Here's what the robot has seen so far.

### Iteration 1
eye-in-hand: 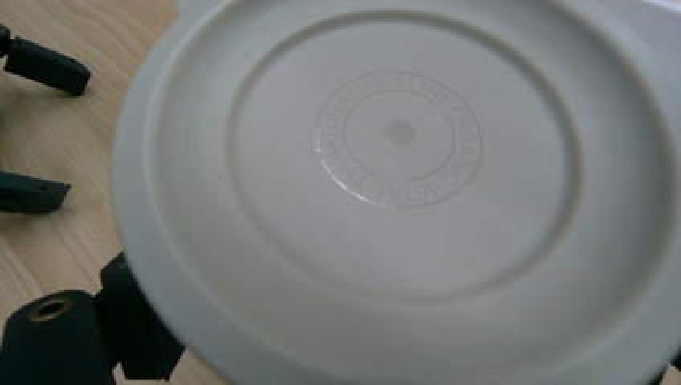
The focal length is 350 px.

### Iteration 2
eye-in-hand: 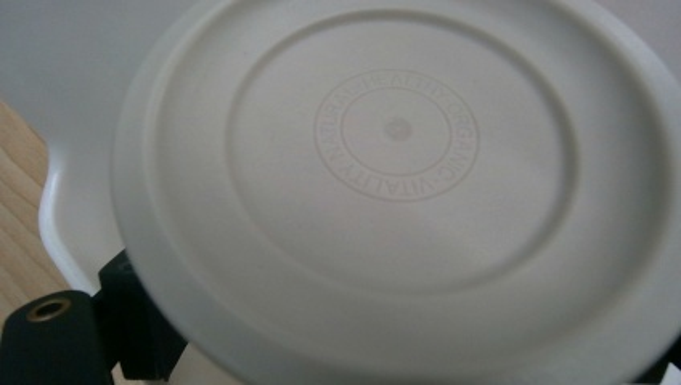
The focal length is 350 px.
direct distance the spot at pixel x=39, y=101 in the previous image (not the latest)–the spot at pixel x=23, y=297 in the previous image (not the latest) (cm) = 14

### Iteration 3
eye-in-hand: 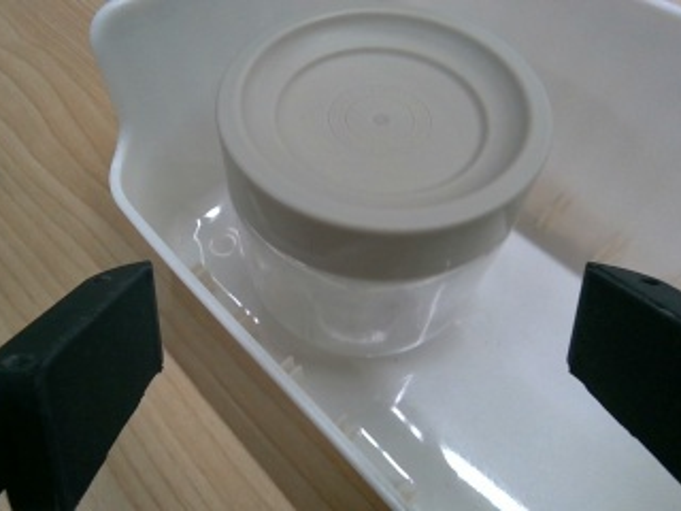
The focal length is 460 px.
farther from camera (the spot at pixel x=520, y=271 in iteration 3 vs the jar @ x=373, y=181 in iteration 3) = spot at pixel x=520, y=271 in iteration 3
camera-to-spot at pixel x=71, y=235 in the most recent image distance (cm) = 19
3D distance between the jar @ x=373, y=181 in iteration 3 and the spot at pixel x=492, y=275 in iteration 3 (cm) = 10
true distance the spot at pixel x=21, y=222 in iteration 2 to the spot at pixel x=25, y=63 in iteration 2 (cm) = 10
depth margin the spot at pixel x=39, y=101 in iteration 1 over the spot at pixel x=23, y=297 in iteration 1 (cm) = 7
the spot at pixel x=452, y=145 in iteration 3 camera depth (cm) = 11
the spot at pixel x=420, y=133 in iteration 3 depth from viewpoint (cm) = 11
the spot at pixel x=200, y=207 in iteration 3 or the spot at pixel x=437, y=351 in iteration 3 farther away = spot at pixel x=200, y=207 in iteration 3
